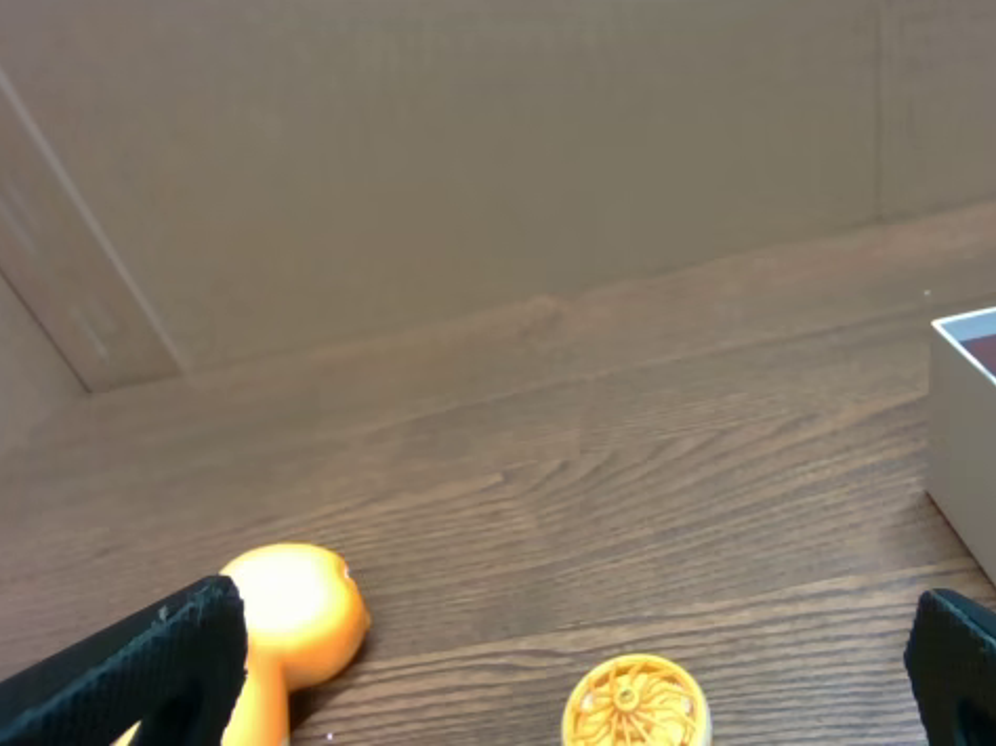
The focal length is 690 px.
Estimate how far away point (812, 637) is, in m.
0.269
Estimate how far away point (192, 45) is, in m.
0.505
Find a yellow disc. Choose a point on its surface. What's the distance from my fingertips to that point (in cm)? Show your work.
Where the fingertips would meet: at (577, 611), depth ≈ 9.5 cm
Yellow disc: at (637, 700), depth ≈ 23.7 cm
Forward = object depth − fingertip depth = 23.7 − 9.5 = 14.2 cm
Right of the fingertips ≈ 2.0 cm
Down from the fingertips ≈ 8.1 cm
Straight-line distance = √(forward² + right² + down²) = √(14.2² + 2.0² + 8.1²) = 16.5 cm
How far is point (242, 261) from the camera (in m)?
0.595
